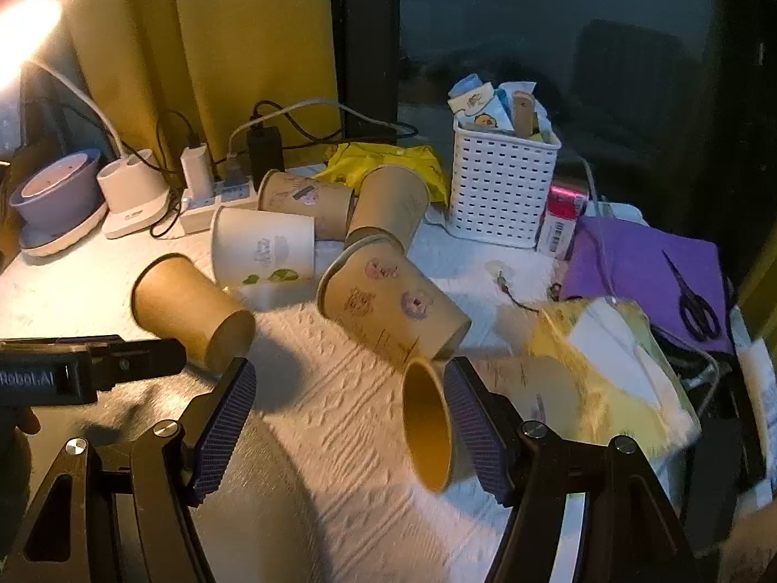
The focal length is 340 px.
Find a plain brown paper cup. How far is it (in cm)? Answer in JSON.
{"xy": [395, 196], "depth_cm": 29.4}
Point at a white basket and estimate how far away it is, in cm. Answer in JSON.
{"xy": [501, 179], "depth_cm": 28.2}
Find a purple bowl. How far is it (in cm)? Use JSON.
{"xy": [69, 199], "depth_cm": 32.9}
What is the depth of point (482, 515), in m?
0.14
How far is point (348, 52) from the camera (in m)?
0.34
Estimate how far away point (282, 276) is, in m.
0.27
